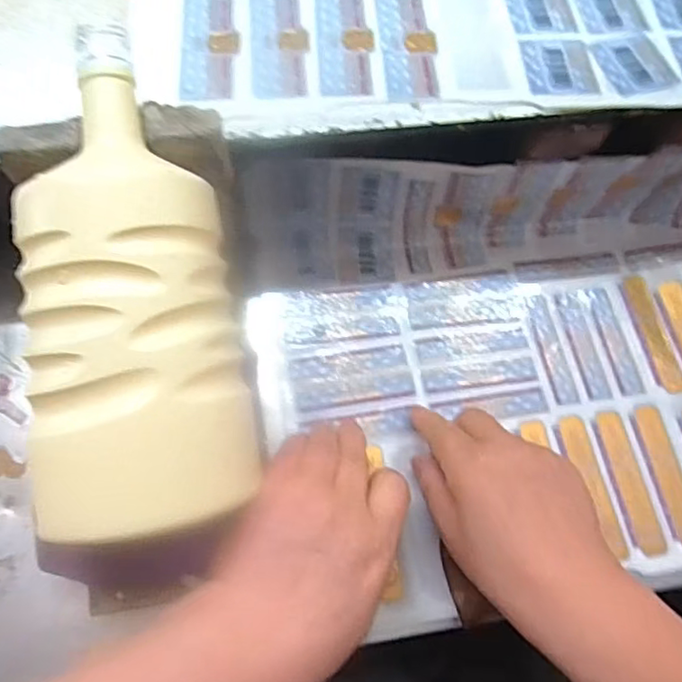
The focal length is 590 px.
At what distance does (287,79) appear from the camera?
0.35 m

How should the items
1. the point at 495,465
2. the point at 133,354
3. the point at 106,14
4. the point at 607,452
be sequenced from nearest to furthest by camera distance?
1. the point at 133,354
2. the point at 495,465
3. the point at 106,14
4. the point at 607,452

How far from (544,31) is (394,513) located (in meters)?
0.32

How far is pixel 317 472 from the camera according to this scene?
32.7cm

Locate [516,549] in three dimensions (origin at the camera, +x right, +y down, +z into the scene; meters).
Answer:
(0.089, 0.106, 0.309)

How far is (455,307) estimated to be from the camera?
1.458 ft

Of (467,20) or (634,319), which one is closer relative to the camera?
(467,20)

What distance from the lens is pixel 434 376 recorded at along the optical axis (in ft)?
1.39

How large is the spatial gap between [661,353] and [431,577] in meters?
0.24

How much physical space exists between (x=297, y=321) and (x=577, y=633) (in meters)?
0.25

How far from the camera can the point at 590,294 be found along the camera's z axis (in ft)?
1.51

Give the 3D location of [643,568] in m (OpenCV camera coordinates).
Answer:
(0.193, 0.145, 0.393)

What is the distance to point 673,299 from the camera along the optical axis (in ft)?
1.52

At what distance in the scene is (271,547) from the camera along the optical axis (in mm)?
293

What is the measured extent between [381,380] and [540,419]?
11.2 cm

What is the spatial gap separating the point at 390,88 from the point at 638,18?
0.18m

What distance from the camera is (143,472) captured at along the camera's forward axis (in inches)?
11.06

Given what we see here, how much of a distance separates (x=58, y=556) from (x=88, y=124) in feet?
0.78

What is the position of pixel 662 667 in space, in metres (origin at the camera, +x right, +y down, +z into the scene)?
(0.149, 0.151, 0.288)

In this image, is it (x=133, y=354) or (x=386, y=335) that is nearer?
(x=133, y=354)

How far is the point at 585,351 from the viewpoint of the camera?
44.4cm

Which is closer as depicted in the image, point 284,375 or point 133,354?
point 133,354

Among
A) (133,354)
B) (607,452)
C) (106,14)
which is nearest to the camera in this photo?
(133,354)
